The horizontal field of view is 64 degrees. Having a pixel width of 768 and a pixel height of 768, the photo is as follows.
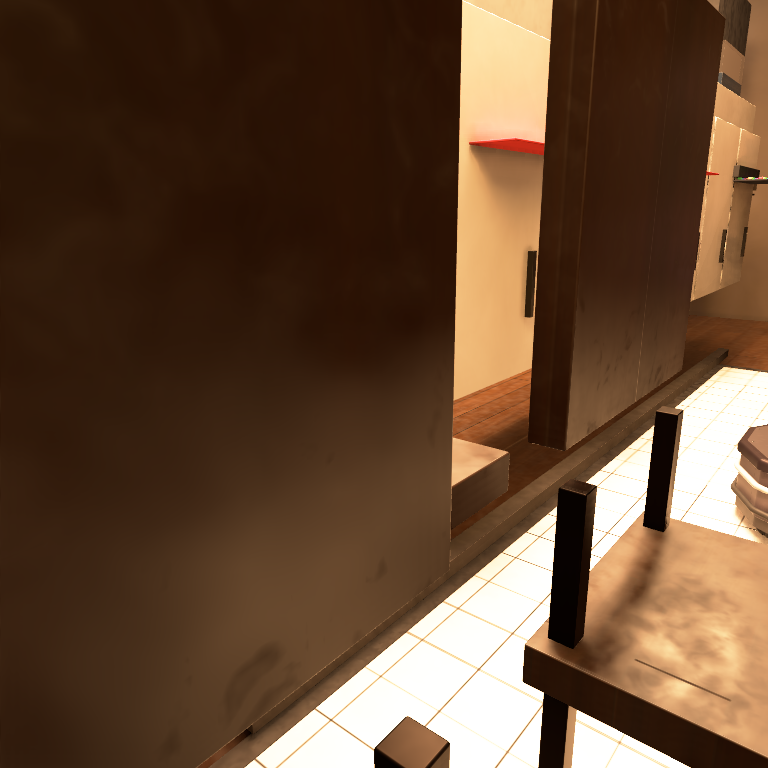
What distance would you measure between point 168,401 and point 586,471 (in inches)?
91.29

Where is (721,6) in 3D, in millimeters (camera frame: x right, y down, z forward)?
(2154, -2409, 3925)

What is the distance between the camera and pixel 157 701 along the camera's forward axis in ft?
0.625

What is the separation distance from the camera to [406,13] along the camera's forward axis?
0.741 feet

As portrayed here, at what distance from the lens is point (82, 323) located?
0.154 metres

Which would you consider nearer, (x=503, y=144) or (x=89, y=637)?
(x=89, y=637)

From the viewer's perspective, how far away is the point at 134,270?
16.2cm

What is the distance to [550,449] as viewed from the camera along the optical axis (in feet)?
8.453

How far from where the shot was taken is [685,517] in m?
1.969

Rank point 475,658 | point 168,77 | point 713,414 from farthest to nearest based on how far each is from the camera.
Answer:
point 713,414 → point 475,658 → point 168,77

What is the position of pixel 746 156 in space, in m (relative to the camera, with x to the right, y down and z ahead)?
(2.061, -1.293, 3.497)

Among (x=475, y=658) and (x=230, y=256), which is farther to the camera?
(x=475, y=658)

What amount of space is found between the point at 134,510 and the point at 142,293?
0.200ft

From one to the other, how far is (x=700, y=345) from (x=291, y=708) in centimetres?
425.4

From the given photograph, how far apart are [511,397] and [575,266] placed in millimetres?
2815

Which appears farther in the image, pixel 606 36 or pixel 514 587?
pixel 514 587

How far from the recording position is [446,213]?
10.47 inches

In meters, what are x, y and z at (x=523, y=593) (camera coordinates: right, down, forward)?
(0.359, 0.540, 1.585)

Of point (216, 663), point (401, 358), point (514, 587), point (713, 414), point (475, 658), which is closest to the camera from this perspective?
point (216, 663)

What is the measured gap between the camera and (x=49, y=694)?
0.535 feet

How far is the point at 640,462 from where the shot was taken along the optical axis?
94.57 inches

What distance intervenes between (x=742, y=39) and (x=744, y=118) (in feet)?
4.670

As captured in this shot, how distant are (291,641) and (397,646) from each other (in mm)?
1265
